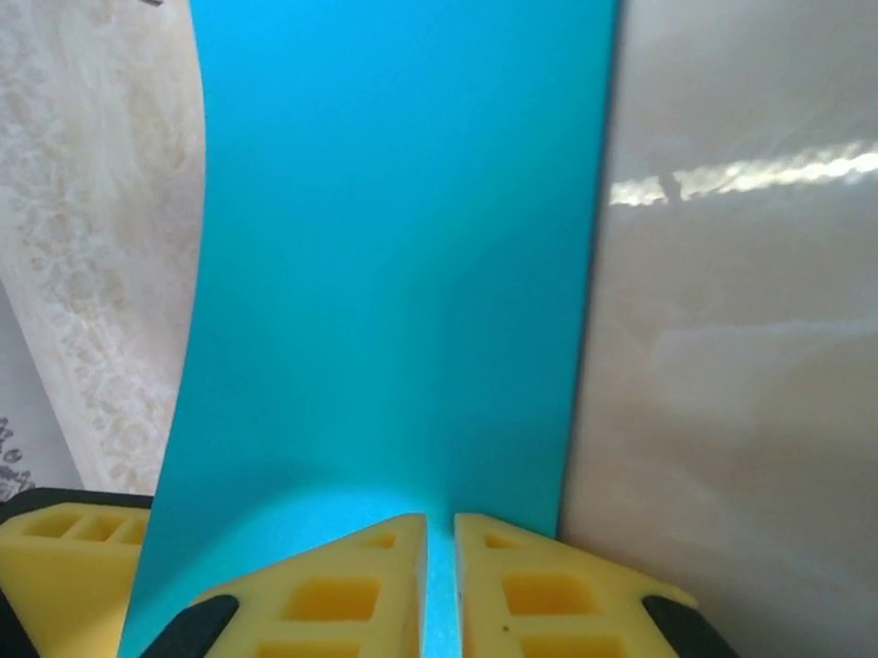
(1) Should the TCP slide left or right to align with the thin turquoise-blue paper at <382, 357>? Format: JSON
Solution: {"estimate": "left"}
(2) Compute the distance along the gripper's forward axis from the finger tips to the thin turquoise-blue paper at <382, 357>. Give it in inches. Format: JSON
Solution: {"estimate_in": 0.5}
